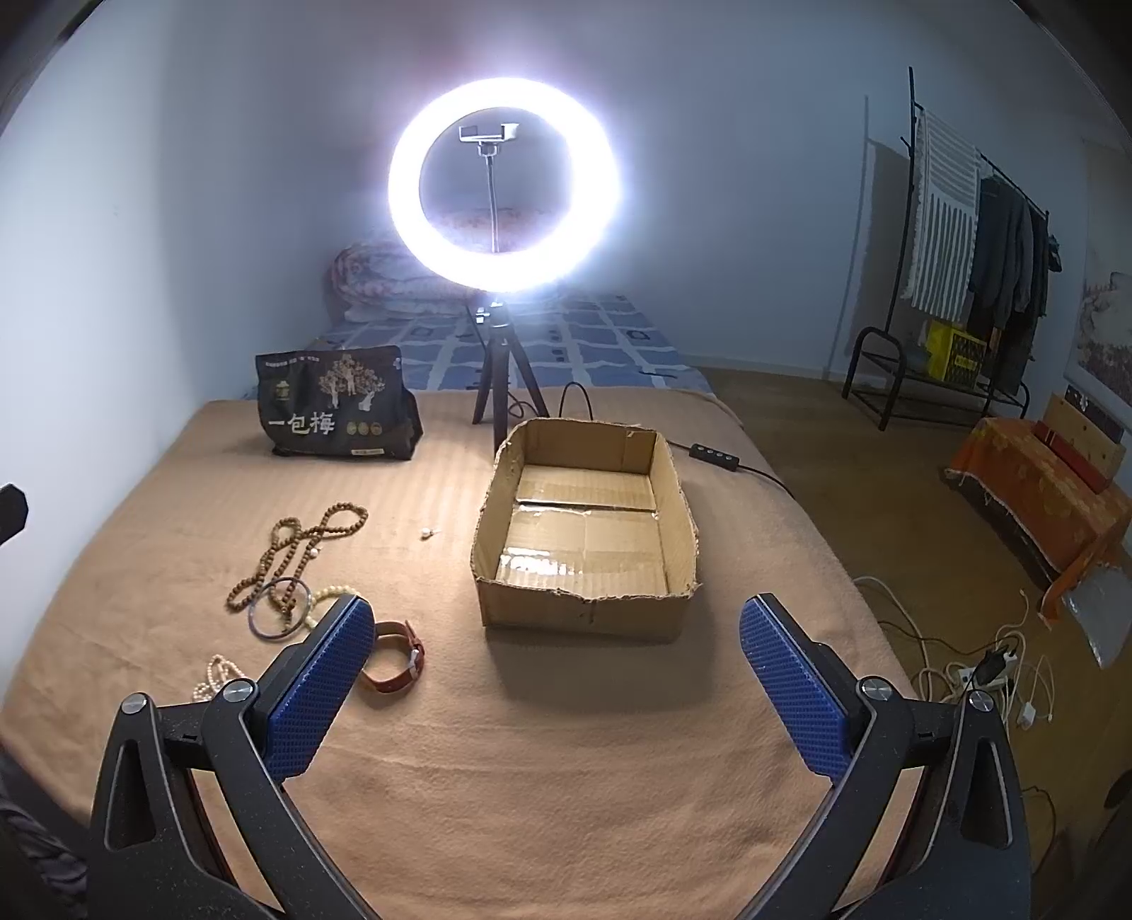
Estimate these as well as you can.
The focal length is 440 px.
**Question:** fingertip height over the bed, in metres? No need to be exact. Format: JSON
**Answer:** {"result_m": 0.19}

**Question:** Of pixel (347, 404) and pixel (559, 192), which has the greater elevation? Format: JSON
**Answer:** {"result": "pixel (559, 192)"}

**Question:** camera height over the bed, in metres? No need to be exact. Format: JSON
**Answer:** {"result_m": 0.29}

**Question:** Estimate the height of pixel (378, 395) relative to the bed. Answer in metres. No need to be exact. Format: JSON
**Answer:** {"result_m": 0.09}

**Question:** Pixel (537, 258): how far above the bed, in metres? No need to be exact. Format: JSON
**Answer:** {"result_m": 0.25}

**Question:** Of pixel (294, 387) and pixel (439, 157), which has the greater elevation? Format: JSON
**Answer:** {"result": "pixel (439, 157)"}

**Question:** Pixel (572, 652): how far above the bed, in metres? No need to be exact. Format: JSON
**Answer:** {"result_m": 0.00}

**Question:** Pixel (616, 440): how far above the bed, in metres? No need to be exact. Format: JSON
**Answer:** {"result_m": 0.05}

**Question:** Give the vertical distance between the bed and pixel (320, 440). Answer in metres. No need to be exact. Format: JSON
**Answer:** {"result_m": 0.03}

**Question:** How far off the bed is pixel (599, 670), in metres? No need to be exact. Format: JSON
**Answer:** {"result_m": 0.00}

